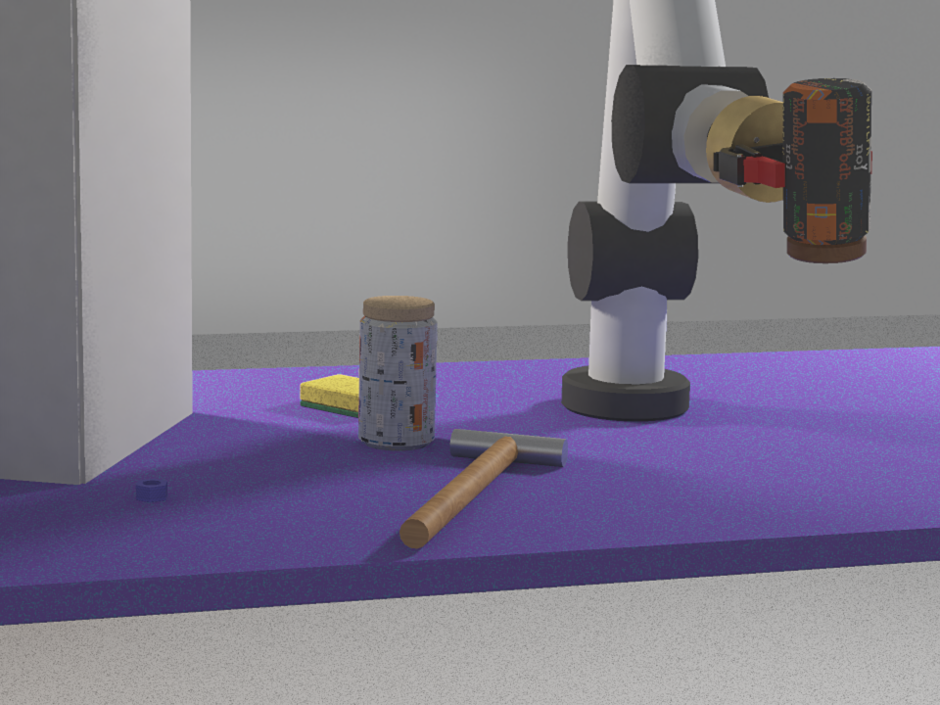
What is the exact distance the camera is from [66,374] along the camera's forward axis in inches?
62.06

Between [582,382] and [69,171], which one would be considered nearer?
[69,171]

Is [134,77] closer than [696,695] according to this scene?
Yes

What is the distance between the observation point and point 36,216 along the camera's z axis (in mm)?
1553

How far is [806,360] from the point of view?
7.331 feet

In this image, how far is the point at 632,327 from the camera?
1.894m

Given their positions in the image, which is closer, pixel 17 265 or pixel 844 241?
pixel 844 241

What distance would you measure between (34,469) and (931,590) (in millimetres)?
2637

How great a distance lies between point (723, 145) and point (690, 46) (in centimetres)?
18.5

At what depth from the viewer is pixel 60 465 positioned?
1594 mm

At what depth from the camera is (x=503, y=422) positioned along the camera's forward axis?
1.869m

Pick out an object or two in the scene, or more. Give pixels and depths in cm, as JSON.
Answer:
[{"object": "jar", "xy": [826, 169], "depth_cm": 136.3}]

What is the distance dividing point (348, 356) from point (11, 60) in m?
4.590

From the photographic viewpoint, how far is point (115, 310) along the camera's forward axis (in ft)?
5.392

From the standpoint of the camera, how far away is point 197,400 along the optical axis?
1931mm

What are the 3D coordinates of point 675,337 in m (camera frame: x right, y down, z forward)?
(0.761, -0.056, 6.624)

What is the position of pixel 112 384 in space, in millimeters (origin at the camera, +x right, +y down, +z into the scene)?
(-330, 29, 1647)
